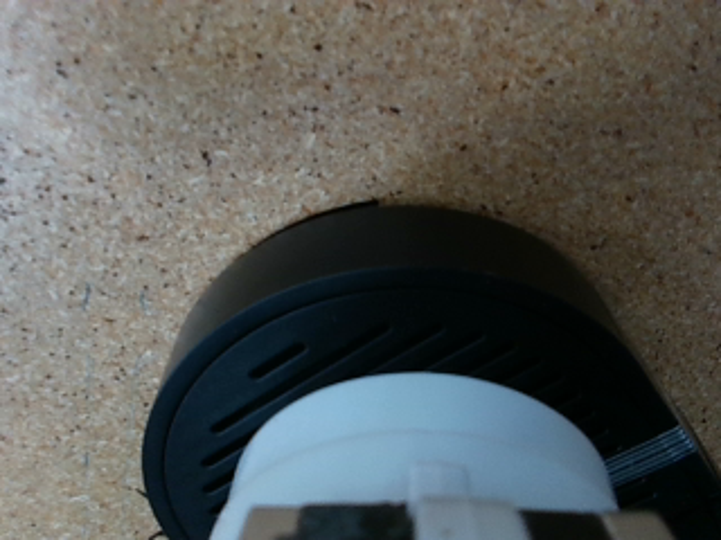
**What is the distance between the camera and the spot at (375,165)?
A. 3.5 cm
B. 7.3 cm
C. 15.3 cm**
C

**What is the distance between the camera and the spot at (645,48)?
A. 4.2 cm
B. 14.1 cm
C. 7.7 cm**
B

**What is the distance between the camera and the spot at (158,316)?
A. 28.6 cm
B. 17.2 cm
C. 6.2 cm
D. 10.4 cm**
B

